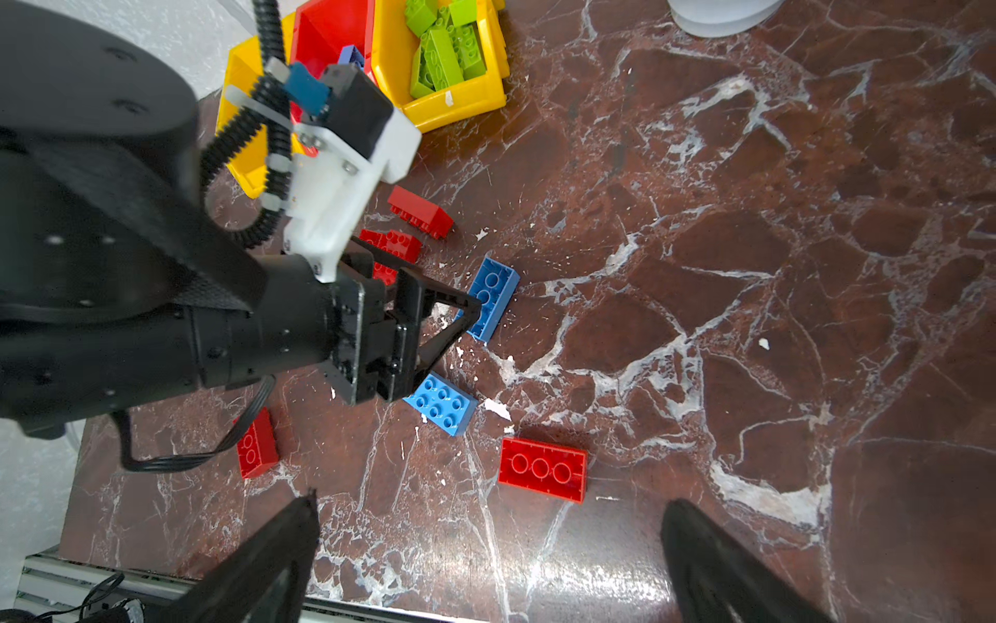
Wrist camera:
Question: Is the red brick near (542, 468) further left than the gripper is?
Answer: nope

Question: The red brick near (542, 468): still ahead of the fingertips after they advance 10 in in the direction they face?
Answer: nope

